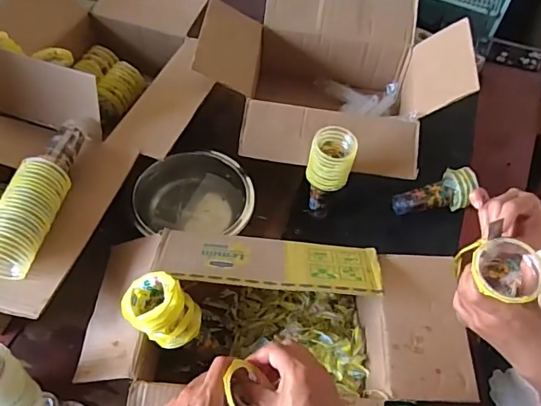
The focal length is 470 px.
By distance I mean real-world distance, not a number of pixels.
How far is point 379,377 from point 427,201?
1.330ft

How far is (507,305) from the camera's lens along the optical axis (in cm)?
46.6

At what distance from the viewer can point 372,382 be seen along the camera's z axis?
65.0cm

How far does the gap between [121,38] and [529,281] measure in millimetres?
947

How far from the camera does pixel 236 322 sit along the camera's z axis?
772 mm

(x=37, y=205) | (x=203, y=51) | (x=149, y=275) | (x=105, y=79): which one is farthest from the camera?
(x=105, y=79)

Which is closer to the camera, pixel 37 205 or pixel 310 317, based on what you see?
pixel 37 205

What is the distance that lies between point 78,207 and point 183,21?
0.507 metres

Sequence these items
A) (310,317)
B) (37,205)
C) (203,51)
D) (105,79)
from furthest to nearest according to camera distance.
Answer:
1. (105,79)
2. (203,51)
3. (310,317)
4. (37,205)

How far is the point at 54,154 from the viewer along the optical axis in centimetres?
75.1

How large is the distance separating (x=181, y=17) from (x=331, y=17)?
1.062 ft

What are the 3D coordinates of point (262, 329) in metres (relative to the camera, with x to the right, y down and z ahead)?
(-0.013, 0.209, 0.752)

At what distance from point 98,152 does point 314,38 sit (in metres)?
0.546

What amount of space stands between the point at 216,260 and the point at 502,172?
0.681 m

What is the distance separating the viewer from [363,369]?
2.227 feet

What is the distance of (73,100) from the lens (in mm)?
804

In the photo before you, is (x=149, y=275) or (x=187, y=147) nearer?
(x=149, y=275)

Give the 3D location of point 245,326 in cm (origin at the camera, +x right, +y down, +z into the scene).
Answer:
(-4.1, 20.8, 76.5)

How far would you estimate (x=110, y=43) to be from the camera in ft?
3.558

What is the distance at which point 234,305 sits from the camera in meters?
0.794

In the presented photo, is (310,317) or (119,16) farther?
(119,16)

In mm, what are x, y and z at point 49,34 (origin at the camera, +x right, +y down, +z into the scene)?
(-453, -338, 1020)

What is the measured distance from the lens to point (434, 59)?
3.249 ft
